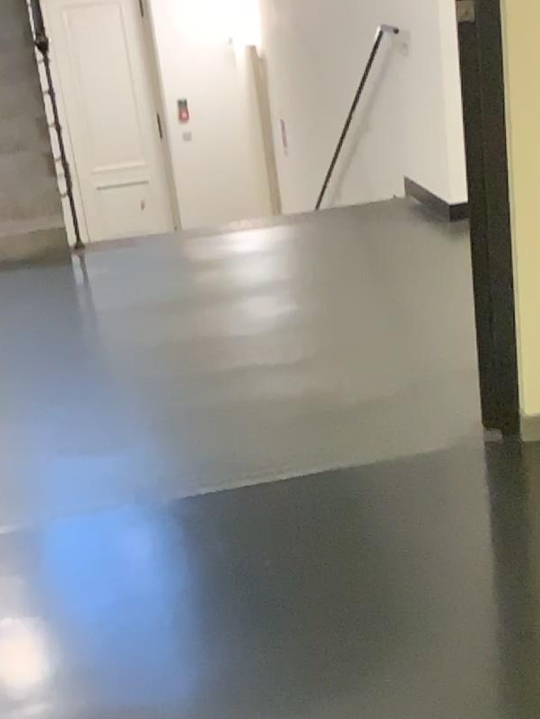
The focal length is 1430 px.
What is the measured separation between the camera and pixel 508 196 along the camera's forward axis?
13.1ft

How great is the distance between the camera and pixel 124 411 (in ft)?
16.2

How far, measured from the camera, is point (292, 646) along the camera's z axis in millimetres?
3114

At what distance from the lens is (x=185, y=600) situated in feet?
11.2

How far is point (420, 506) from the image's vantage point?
12.5 feet

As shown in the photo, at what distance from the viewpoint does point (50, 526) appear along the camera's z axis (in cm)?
399
